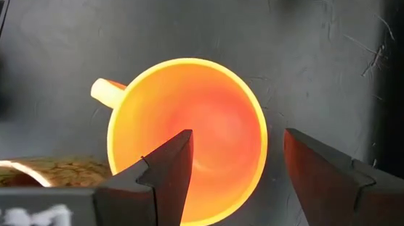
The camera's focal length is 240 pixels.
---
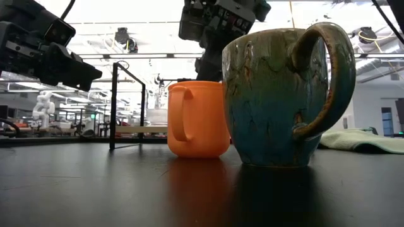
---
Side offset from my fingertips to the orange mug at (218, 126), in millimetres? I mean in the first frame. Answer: Roughly 8 millimetres to the left for the orange mug at (218, 126).
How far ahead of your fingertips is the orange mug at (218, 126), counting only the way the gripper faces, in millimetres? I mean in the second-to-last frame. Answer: Around 81 millimetres forward.
